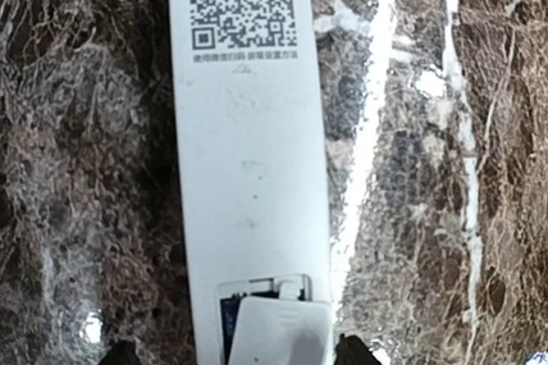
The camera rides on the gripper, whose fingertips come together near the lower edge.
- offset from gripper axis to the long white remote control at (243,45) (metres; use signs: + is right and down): [0.001, -0.063]
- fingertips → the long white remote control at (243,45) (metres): 0.074
